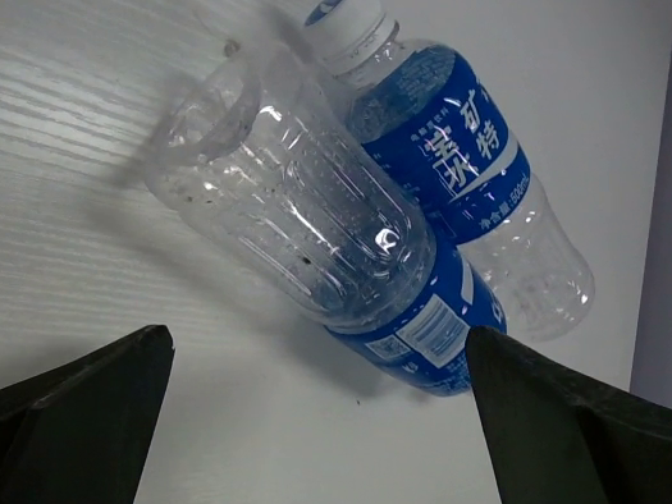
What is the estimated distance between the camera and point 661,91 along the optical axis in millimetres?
530

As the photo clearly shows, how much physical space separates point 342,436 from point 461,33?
9.29 inches

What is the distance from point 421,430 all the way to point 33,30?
0.259 meters

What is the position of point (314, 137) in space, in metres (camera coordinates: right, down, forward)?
(-0.007, -0.036, 0.162)

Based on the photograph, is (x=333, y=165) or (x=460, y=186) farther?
(x=460, y=186)

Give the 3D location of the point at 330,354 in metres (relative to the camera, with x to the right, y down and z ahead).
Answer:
(-0.002, 0.050, 0.238)

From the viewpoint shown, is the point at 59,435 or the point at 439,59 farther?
the point at 439,59

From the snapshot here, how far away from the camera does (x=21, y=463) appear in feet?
0.259

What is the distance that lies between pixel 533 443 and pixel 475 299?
0.109m

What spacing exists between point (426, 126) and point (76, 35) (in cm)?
12.4

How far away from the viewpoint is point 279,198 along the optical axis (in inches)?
6.39

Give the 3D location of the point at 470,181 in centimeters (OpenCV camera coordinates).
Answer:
(5.6, -2.9, 21.0)

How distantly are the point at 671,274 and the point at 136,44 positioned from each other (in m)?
0.592

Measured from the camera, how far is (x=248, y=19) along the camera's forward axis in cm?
20.4

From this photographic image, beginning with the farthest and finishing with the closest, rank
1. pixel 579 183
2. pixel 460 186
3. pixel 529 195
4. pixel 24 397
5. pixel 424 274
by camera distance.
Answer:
pixel 579 183 → pixel 529 195 → pixel 460 186 → pixel 424 274 → pixel 24 397

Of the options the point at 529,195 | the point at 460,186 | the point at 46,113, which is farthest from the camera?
the point at 529,195

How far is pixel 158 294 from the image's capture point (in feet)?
0.598

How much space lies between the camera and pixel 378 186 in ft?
0.583

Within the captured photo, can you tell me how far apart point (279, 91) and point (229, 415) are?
0.129m

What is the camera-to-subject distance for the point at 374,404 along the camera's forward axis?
0.851 ft

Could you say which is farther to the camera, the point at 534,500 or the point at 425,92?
the point at 425,92

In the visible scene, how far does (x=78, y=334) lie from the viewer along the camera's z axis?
0.164 metres

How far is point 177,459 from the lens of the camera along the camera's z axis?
0.188 meters
